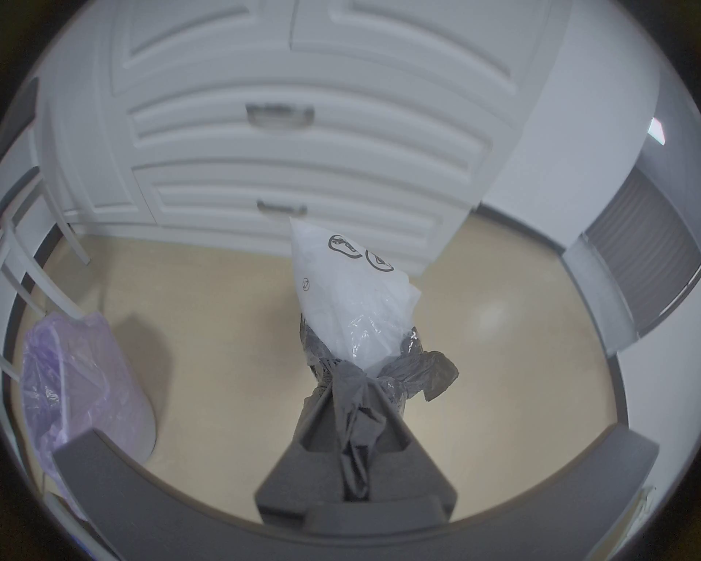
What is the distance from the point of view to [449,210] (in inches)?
14.47

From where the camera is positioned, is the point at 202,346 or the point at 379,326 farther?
the point at 202,346

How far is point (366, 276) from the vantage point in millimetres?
111

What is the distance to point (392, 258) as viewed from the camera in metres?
0.508

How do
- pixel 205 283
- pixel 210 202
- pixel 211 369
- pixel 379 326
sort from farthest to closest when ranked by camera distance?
pixel 205 283 → pixel 210 202 → pixel 211 369 → pixel 379 326

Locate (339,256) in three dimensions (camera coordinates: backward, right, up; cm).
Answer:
(-11.2, -0.6, 1.4)

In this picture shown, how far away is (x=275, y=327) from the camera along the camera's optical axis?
15.59 inches

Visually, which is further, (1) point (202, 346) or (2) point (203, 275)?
(2) point (203, 275)

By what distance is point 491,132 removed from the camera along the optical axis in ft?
0.724

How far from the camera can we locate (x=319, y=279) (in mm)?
104

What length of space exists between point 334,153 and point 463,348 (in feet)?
1.827

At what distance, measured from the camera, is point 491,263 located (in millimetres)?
748

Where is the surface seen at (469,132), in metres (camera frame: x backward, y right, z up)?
(-0.229, 0.196, 0.244)

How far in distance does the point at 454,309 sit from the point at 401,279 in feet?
1.659

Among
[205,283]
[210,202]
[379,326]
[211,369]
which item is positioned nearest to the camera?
[379,326]

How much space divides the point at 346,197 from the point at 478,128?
10.71 inches

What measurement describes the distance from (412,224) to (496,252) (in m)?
0.750

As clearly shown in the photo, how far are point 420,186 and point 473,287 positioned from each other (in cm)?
47.6

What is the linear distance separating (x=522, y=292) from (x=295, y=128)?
40.65 inches

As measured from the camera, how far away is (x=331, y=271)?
0.345 feet

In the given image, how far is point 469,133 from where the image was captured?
0.231 meters

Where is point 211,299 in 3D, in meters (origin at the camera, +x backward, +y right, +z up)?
(-0.392, -0.335, -0.045)

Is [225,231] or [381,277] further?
[225,231]
